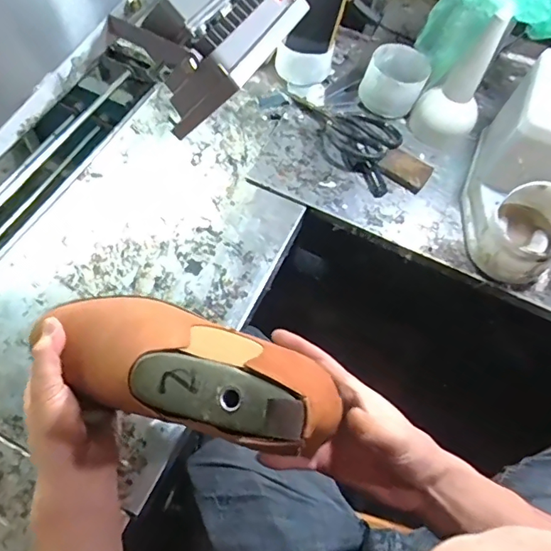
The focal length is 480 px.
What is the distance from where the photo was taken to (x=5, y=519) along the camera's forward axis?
440 millimetres

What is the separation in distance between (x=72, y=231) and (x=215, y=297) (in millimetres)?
205

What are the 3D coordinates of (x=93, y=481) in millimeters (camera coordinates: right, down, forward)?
(-148, 166, 383)

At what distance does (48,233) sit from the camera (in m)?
0.591

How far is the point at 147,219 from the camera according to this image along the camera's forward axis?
0.620 metres

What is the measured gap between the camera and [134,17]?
1.097 ft

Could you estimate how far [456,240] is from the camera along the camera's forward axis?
25.99 inches

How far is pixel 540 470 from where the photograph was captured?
75.8cm

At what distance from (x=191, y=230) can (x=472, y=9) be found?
1.549 ft

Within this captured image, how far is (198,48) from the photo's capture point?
1.022 ft

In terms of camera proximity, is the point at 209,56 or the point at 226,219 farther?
the point at 226,219

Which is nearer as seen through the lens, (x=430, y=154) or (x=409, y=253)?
(x=409, y=253)

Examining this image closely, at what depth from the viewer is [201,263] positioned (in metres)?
0.599

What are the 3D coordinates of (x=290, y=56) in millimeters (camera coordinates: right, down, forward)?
(22, -335, 735)

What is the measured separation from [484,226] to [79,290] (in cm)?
50.7

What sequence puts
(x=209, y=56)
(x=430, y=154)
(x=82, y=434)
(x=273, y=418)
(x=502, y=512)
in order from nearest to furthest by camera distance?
(x=273, y=418) < (x=209, y=56) < (x=82, y=434) < (x=502, y=512) < (x=430, y=154)

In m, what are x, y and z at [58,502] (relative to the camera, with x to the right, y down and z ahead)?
(-0.167, 0.174, 0.362)

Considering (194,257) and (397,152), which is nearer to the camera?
(194,257)

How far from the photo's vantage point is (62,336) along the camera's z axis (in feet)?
1.317

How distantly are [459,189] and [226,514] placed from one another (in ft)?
1.769

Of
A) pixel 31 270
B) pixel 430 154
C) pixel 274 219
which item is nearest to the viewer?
pixel 31 270

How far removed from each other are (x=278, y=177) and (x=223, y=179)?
0.077 meters

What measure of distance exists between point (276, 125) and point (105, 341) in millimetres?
459
